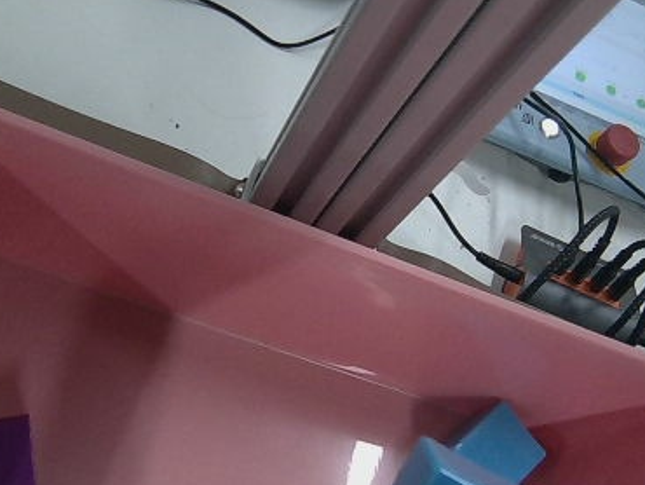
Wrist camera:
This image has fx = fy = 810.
How far is pixel (285, 65) to pixel (422, 456)?
A) 27.8 inches
B) 17.8 inches
B
How far is pixel (103, 292) to pixel (11, 189)?
A) 0.7 inches
B) 1.3 inches
C) 2.4 inches
D) 4.7 inches
C
How far is pixel (86, 266) to pixel (33, 428)?
A) 2.1 inches
B) 3.0 inches
B
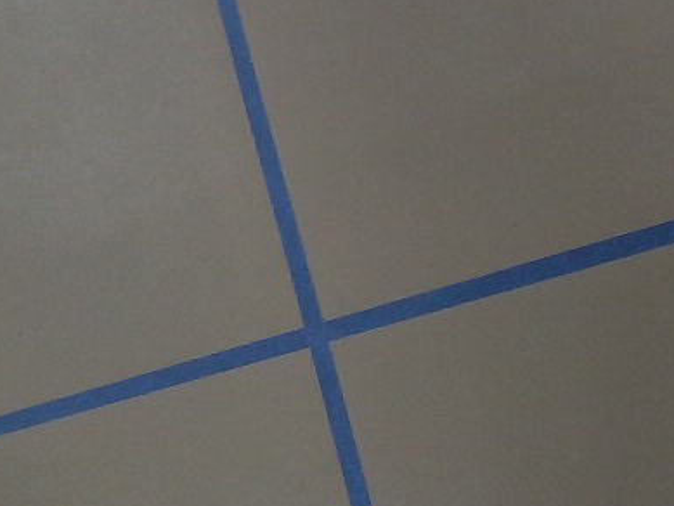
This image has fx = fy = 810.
How far is pixel (189, 243) to pixel (667, 44)?
A) 9.6 inches
B) 20.8 inches
A
How far is pixel (142, 486) to pixel (54, 146)?
A) 0.7 inches
B) 7.2 inches
C) 3.3 inches
D) 1.5 inches
B
How far is pixel (567, 32) to pixel (281, 333)?
A) 11.9 inches
B) 7.6 inches
C) 4.9 inches
D) 18.7 inches
B
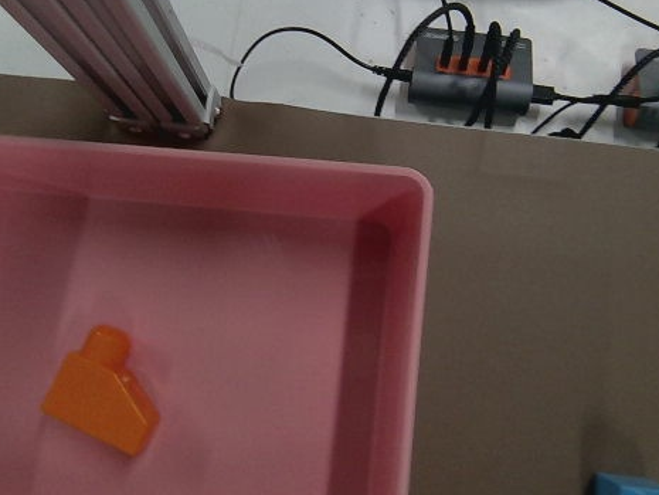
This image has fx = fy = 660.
How far is pixel (466, 200) to pixel (176, 372)?
A) 14.7 inches
B) 8.4 inches
B
How far is pixel (475, 6) to pixel (200, 197)?
A) 6.3 inches
B) 12.2 inches
B
How far is pixel (631, 172) to pixel (104, 17)?
A) 7.0 inches
B) 13.1 inches
B
